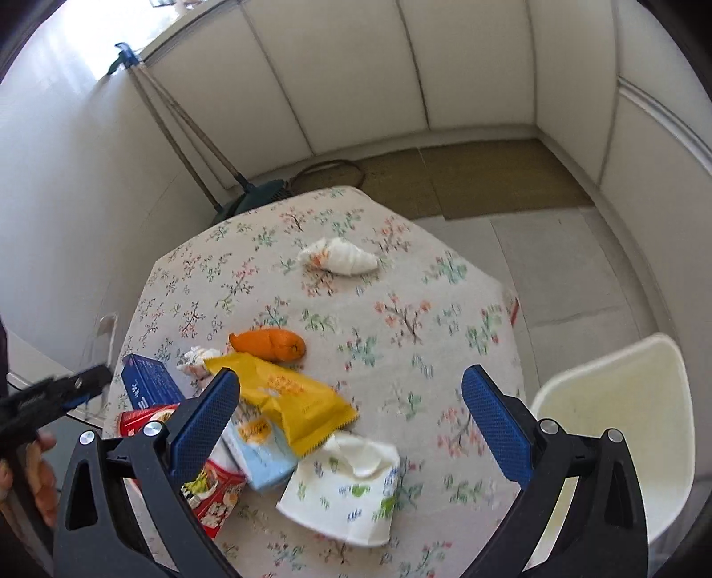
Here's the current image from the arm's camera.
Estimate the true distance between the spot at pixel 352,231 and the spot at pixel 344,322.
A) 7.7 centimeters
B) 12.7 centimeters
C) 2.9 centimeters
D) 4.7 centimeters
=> B
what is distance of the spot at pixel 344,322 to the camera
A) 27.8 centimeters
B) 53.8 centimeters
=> A
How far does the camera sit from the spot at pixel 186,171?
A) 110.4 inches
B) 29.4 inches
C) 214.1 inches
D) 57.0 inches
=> B
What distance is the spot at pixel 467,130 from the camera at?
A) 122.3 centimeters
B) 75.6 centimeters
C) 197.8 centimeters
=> B
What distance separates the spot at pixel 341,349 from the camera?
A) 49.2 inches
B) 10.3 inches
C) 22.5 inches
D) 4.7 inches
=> B
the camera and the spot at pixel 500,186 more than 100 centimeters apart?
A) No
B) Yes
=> A
